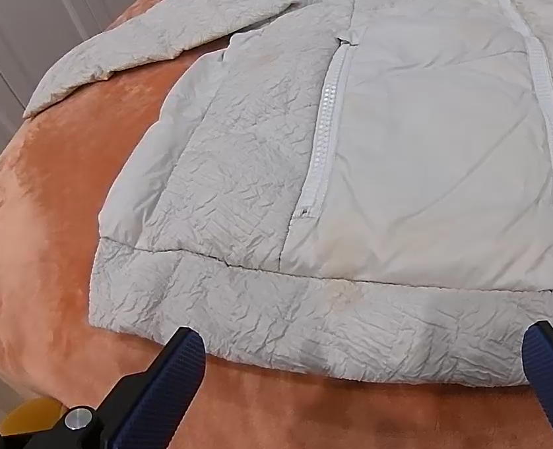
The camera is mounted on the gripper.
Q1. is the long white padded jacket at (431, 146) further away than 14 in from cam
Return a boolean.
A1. false

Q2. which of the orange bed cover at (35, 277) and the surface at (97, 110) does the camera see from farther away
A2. surface at (97, 110)

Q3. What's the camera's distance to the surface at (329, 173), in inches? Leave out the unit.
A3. 9.2

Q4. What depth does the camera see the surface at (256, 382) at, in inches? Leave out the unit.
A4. 8.5

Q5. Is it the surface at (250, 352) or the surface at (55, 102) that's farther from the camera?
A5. surface at (55, 102)

